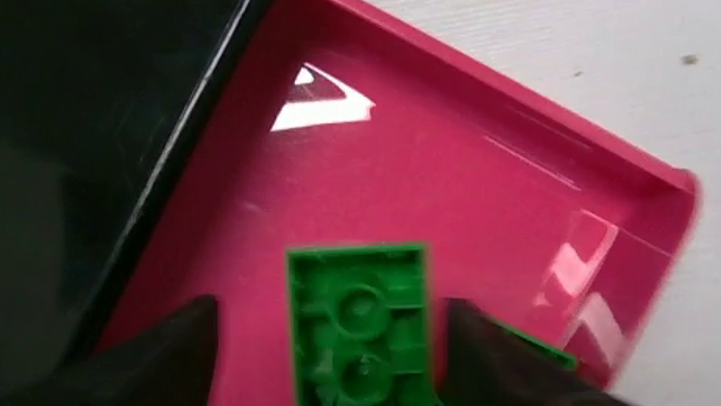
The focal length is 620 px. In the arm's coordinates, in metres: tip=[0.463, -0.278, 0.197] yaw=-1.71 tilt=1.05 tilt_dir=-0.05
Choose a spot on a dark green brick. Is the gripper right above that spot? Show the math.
Dark green brick: pixel (356, 336)
Spot straight below the gripper: (329, 310)
Offset right in the image ≈ 0.007 m
Offset up in the image ≈ -0.006 m
Image right, in the arm's axes = (cos(yaw), sin(yaw)) = (cos(-1.71), sin(-1.71)) = (-0.139, -0.990)
Image up, in the arm's axes = (-sin(yaw), cos(yaw)) = (0.990, -0.139)
Move = offset right × image right + offset up × image up = 0.007 × (-0.139, -0.990) + (-0.006) × (0.990, -0.139) = (-0.007, -0.006) m
Goal = tip + move = (0.463, -0.278) + (-0.007, -0.006) = (0.456, -0.284) m
Length of the move = √((-0.007)² + (-0.006)²) = 0.009 m
Lined up (within 0.02 m)? 0.009 < 0.02, so yes
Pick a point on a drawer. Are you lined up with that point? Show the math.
Drawer: pixel (489, 189)
Spot straight below the gripper: (329, 310)
Offset right in the image ≈ 0.043 m
Offset up in the image ≈ 0.042 m
Image right, in the arm's axes = (cos(yaw), sin(yaw)) = (cos(-1.71), sin(-1.71)) = (-0.139, -0.990)
Image up, in the arm's axes = (-sin(yaw), cos(yaw)) = (0.990, -0.139)
Move = offset right × image right + offset up × image up = 0.043 × (-0.139, -0.990) + 0.042 × (0.990, -0.139) = (0.036, -0.048) m
Goal = tip + move = (0.463, -0.278) + (0.036, -0.048) = (0.499, -0.326) m
Length of the move = √(0.036² + (-0.048)²) = 0.060 m
Lined up (within 0.02 m)? 0.060 ≥ 0.02, so no
